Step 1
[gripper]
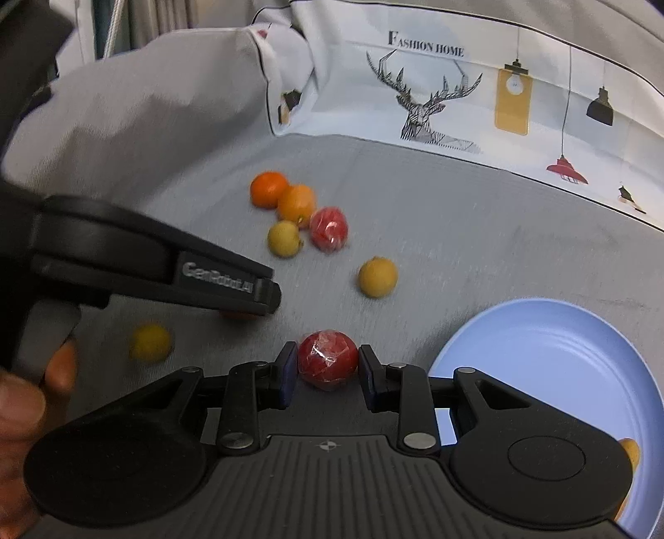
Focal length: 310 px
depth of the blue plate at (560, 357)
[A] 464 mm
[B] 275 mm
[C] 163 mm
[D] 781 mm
[C] 163 mm
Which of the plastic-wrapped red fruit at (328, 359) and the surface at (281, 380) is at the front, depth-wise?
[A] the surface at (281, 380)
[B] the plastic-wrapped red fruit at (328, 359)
[A] the surface at (281, 380)
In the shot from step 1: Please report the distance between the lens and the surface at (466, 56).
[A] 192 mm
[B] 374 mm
[B] 374 mm
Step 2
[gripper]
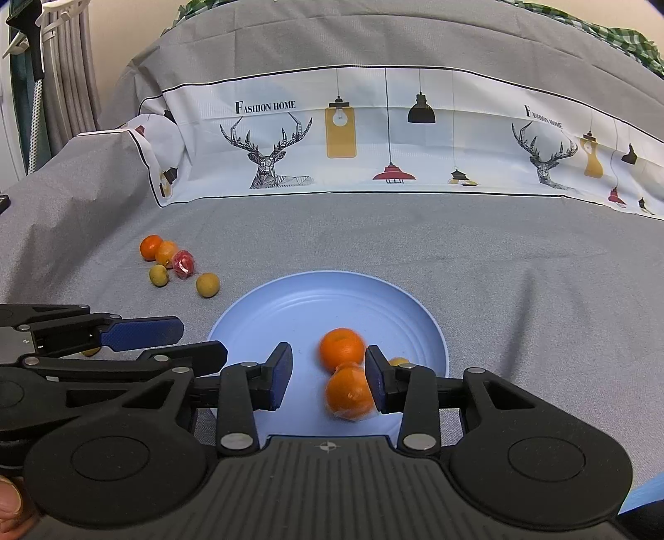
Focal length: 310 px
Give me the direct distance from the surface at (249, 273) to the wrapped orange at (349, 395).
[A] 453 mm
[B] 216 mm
[B] 216 mm
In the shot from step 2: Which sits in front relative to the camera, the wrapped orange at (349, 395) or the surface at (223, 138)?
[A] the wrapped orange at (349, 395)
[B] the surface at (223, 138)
[A] the wrapped orange at (349, 395)
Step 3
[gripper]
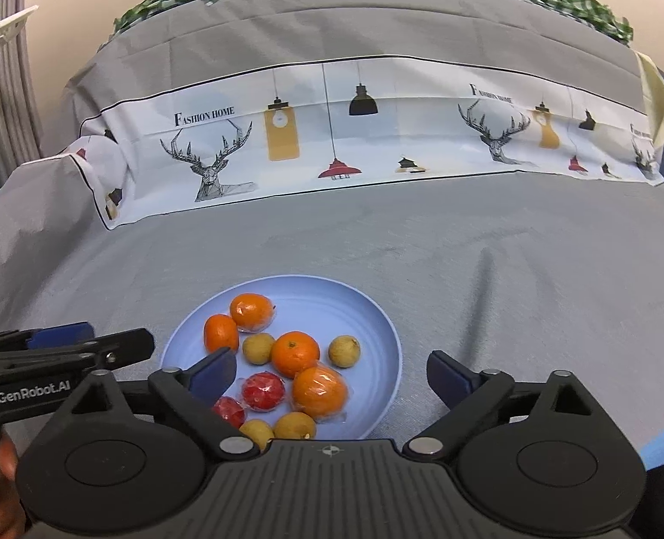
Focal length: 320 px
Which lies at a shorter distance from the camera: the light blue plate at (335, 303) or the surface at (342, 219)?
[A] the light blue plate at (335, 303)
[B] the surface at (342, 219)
[A] the light blue plate at (335, 303)
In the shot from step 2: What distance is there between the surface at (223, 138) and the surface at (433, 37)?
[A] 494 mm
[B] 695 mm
[A] 494 mm
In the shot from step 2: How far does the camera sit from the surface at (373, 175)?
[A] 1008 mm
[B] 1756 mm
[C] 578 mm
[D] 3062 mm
[C] 578 mm
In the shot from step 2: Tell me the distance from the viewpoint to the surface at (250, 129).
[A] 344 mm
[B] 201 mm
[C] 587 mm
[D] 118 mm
[C] 587 mm
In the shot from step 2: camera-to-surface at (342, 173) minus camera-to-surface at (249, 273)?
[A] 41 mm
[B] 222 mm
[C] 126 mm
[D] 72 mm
[B] 222 mm
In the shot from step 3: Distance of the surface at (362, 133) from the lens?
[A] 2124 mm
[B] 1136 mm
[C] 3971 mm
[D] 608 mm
[D] 608 mm
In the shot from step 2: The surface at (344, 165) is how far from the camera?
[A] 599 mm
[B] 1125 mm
[A] 599 mm
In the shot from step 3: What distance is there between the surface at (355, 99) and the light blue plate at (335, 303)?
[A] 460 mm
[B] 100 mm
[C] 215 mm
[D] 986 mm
[A] 460 mm
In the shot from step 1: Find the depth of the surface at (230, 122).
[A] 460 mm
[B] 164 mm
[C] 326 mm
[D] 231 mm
[C] 326 mm
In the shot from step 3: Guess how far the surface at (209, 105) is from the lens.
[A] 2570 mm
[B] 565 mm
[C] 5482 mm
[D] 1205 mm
[B] 565 mm
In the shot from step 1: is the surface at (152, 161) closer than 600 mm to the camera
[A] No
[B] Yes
[B] Yes
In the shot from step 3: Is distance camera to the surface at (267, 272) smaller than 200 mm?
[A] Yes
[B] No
[B] No
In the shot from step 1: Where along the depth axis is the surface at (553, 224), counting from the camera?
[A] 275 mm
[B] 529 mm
[A] 275 mm
